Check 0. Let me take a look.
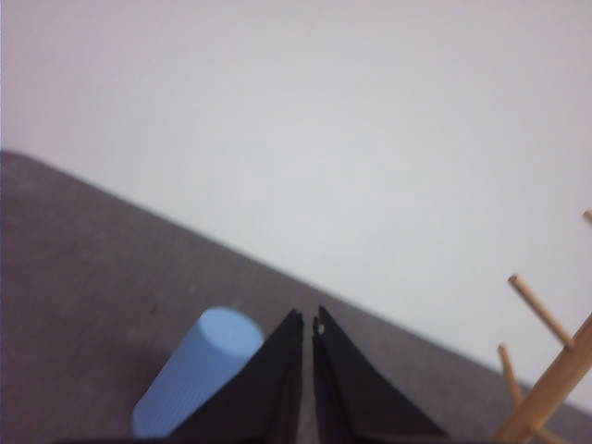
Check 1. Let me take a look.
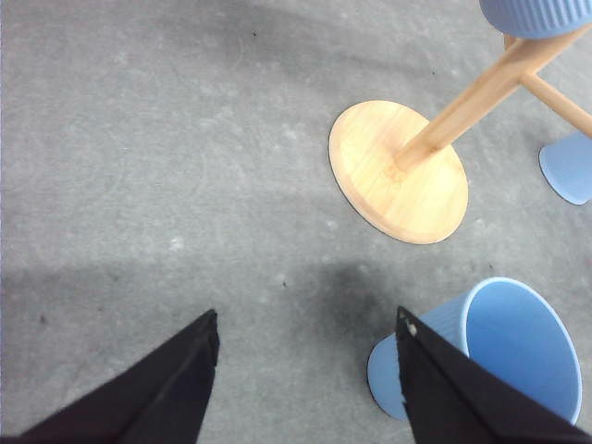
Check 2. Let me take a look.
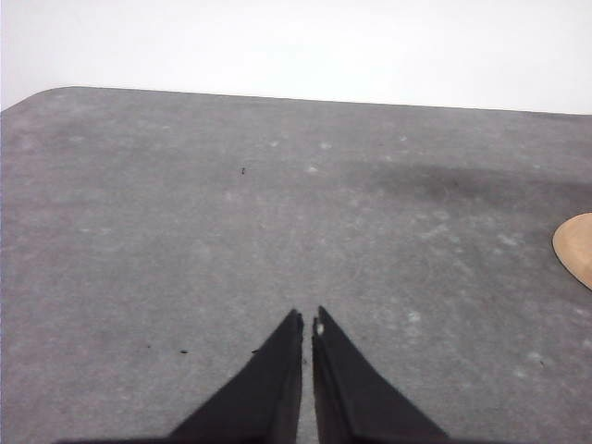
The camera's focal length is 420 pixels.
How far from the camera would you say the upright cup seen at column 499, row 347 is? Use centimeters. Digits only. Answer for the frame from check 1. 27.6
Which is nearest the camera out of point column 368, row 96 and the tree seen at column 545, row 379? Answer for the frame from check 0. tree seen at column 545, row 379
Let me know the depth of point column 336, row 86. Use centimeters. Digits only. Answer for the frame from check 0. 69.2
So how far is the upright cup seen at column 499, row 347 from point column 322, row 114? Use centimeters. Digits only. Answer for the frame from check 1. 24.6
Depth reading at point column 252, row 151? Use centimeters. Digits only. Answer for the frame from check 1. 34.2
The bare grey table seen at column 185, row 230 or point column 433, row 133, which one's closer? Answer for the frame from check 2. bare grey table seen at column 185, row 230
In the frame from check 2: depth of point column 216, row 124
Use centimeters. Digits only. 57.9
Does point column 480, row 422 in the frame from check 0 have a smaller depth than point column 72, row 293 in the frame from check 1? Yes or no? no
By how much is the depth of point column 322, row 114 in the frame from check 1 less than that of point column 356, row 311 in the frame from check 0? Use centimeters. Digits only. 40.4
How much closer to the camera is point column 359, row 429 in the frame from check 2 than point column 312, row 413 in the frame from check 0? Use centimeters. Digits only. 40.2
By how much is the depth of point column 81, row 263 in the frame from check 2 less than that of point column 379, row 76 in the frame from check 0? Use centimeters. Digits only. 37.6
